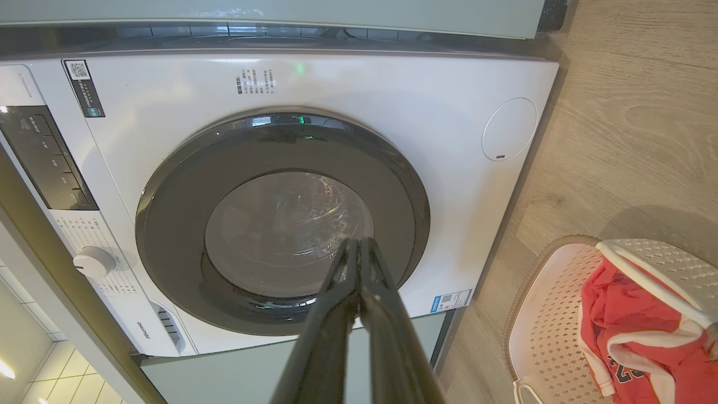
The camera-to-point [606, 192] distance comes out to 0.441 m.
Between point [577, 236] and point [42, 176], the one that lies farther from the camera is point [42, 176].
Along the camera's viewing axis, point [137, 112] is 0.373 m out.
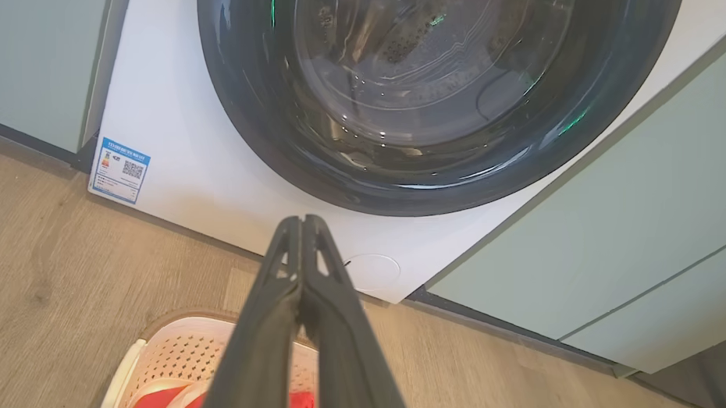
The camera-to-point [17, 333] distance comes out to 0.396 m.
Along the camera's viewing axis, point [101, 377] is 0.425 m out.
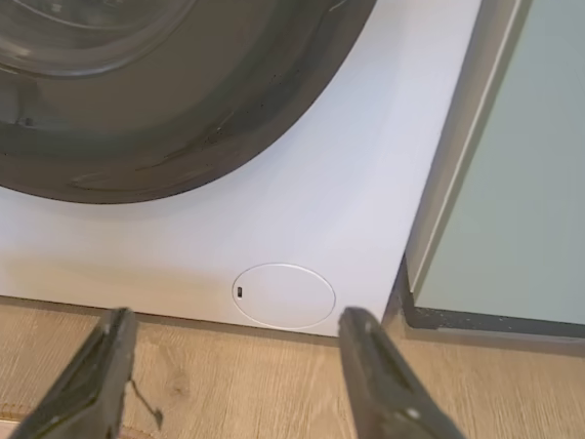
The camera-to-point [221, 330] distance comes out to 0.602 m.
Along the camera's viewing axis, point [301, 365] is 0.579 m out.
